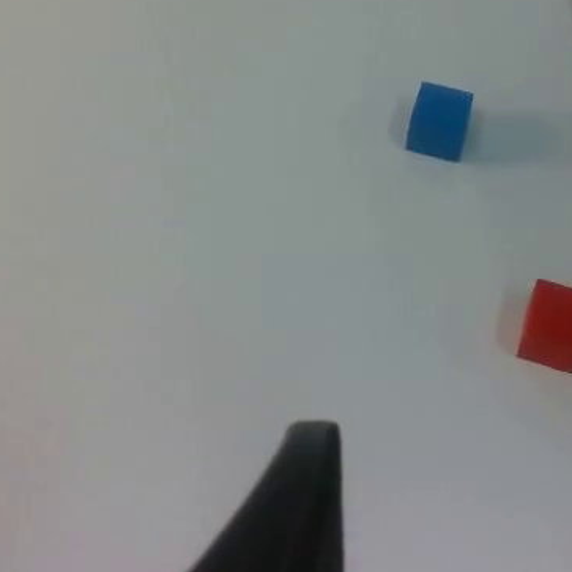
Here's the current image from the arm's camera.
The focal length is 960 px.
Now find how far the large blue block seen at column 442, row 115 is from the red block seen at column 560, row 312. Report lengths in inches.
~4.9 in

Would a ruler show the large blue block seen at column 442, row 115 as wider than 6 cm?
No

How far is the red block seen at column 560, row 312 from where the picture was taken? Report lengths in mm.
~443 mm

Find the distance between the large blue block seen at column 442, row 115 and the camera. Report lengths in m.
~0.501 m

